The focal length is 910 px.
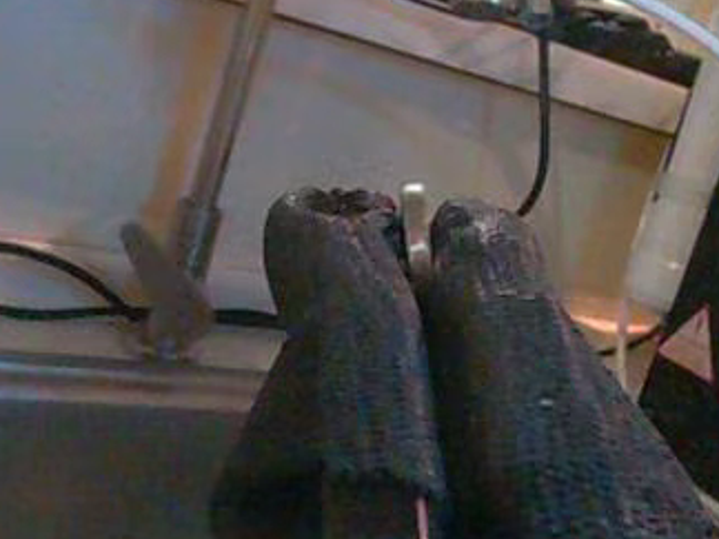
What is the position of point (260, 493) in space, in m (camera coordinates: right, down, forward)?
(-0.007, 0.015, 0.062)

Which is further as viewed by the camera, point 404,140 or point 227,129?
point 404,140

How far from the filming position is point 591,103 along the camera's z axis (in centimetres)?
62.0

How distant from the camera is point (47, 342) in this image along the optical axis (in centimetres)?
47.2

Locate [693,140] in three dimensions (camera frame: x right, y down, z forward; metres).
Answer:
(0.211, -0.081, 0.561)

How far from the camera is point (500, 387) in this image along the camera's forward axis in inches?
2.67

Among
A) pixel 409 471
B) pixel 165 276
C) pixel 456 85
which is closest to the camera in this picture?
pixel 409 471

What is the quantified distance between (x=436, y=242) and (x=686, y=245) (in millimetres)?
514

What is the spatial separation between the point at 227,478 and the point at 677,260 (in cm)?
55.3

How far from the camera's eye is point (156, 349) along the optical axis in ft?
1.609

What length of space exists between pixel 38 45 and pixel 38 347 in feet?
0.523

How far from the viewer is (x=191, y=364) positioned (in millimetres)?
503

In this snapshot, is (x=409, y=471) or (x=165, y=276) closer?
(x=409, y=471)

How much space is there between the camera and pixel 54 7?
0.449 metres

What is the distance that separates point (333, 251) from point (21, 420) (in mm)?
383

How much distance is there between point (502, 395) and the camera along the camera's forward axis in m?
0.067

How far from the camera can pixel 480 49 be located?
22.80 inches

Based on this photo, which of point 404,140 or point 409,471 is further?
point 404,140

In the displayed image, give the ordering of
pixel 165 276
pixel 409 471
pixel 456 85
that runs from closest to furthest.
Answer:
1. pixel 409 471
2. pixel 165 276
3. pixel 456 85

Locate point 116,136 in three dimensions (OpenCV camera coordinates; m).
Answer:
(-0.139, -0.075, 0.494)

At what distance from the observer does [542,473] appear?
0.200 feet

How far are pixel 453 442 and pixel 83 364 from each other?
425mm

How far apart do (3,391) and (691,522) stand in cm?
40.9
